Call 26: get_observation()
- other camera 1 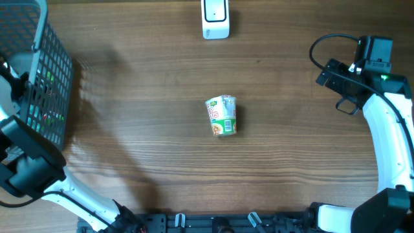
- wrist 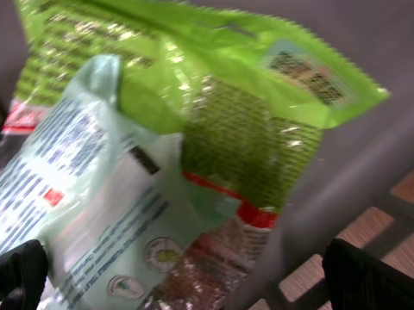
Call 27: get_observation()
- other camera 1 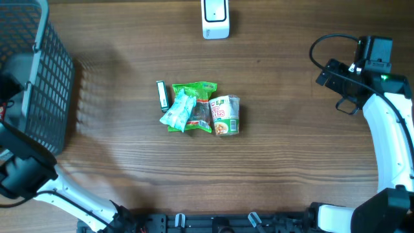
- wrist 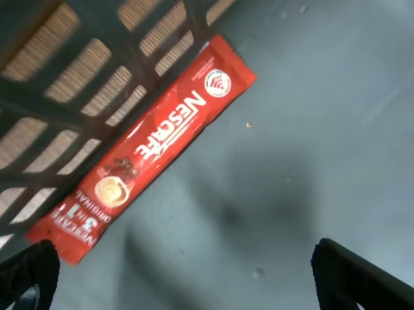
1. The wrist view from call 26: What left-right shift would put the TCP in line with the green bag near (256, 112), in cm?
2.6 cm right
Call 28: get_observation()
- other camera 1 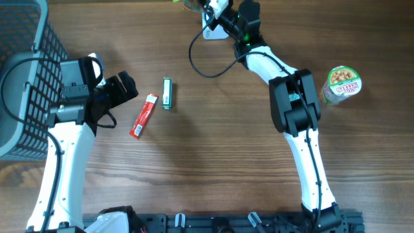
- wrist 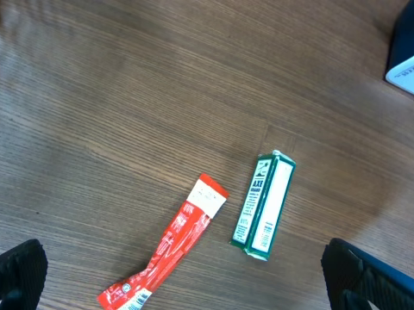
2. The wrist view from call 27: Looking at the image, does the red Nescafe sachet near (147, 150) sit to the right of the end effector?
nope
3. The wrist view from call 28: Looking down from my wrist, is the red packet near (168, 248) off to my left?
yep
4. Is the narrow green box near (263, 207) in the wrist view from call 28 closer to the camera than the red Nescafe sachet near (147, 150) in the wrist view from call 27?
nope
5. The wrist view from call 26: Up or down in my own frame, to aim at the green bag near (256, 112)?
up
